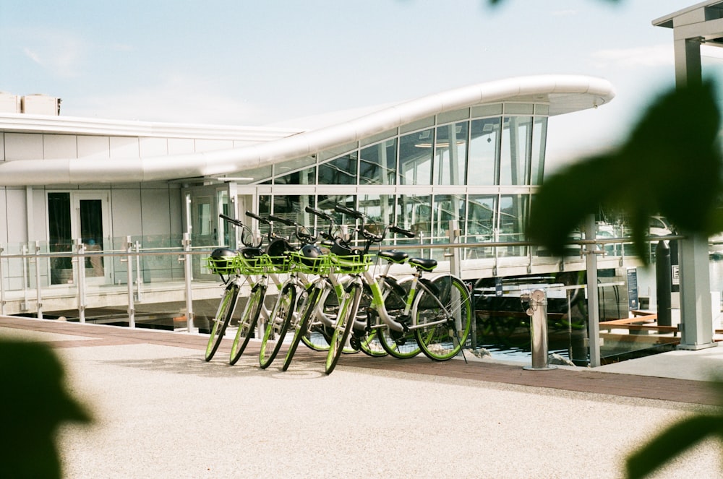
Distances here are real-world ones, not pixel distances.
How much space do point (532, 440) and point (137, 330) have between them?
22.4 ft

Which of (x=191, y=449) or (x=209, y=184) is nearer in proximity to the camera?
(x=191, y=449)

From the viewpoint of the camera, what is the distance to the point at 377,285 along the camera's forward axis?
20.0 feet

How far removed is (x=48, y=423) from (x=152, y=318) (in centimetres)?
1059

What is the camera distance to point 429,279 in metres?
6.31

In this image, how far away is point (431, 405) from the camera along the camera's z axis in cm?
480

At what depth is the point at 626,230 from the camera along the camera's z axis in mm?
377

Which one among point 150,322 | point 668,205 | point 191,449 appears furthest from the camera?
point 150,322

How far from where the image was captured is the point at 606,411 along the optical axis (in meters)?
4.48

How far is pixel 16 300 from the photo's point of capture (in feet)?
43.1

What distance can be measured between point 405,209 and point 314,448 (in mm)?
22644

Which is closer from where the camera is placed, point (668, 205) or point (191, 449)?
point (668, 205)

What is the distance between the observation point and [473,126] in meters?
28.3

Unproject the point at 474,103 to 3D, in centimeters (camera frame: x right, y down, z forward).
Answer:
(383, -460, 2759)

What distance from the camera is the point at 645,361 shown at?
19.8 feet

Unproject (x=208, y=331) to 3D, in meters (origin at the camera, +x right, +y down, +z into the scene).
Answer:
(-1.78, 1.07, 9.46)

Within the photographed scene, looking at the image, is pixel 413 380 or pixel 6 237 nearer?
pixel 413 380

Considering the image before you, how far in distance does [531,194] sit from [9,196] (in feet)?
76.3

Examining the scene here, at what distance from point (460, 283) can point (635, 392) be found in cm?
195

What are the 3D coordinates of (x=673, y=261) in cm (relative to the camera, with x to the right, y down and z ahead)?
(25, 2, 65)

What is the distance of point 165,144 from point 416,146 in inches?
322

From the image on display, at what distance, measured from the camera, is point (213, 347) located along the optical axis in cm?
673

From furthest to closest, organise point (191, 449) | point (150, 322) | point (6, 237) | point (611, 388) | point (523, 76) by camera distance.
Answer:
point (6, 237), point (150, 322), point (611, 388), point (191, 449), point (523, 76)
